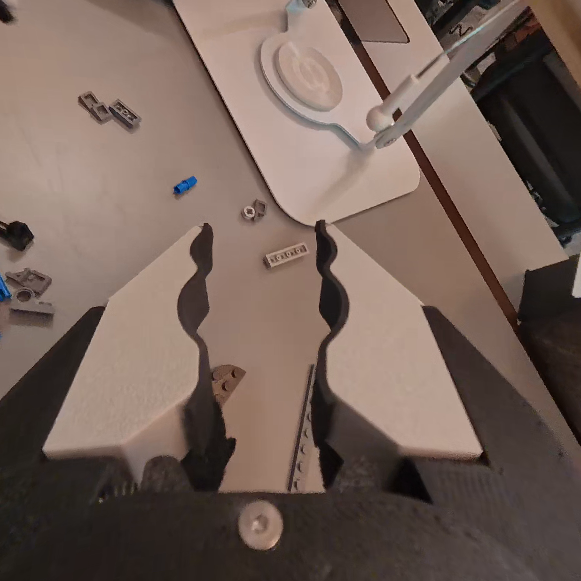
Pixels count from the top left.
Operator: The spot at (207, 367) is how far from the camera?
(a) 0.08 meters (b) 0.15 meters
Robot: (a) 0.08 meters
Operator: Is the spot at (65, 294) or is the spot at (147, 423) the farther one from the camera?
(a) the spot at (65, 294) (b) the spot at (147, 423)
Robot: (a) the spot at (65, 294)
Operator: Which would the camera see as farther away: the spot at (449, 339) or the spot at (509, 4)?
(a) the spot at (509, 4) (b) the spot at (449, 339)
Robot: (a) the spot at (509, 4)
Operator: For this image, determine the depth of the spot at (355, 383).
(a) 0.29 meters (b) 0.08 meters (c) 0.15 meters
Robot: (b) 0.08 meters
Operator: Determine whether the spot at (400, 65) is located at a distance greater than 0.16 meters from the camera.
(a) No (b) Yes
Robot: (b) Yes
